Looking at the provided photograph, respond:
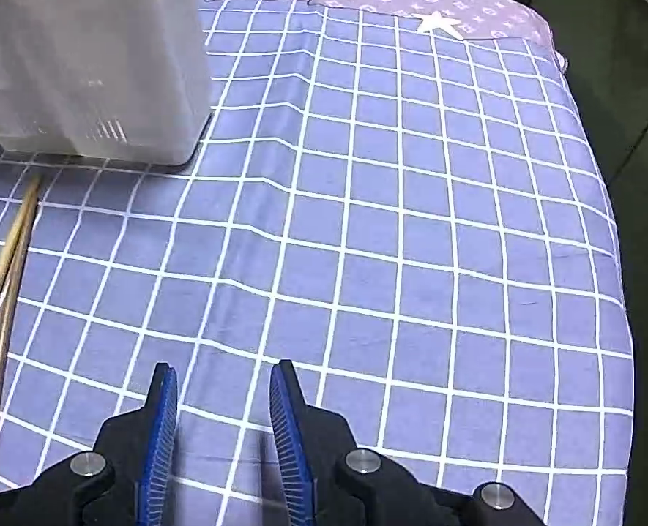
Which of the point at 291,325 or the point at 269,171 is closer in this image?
the point at 291,325

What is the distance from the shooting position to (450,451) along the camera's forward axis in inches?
6.41

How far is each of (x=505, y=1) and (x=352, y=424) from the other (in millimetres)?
384

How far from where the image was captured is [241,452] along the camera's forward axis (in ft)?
0.516

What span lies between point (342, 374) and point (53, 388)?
121 mm

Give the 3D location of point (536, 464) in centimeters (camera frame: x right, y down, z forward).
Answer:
(9.4, 8.1, 16.1)

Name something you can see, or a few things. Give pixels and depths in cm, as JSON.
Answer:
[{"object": "blue-grey checked cloth", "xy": [405, 225], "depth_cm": 21.1}, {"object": "white slotted utensil holder", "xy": [60, 29], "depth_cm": 14.0}]

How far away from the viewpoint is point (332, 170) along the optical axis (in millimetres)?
225

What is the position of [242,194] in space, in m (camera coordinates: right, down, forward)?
(-0.038, -0.033, 0.213)

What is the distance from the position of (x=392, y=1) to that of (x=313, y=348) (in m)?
0.287

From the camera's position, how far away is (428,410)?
170mm

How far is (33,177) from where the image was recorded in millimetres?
214

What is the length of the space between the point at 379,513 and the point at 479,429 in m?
0.116

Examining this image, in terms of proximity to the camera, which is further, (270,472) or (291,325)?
(291,325)

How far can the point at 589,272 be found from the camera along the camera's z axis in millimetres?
206

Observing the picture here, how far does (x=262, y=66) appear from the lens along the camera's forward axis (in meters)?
0.264

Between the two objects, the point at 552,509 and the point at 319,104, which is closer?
the point at 552,509

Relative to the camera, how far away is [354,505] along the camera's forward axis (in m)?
0.074
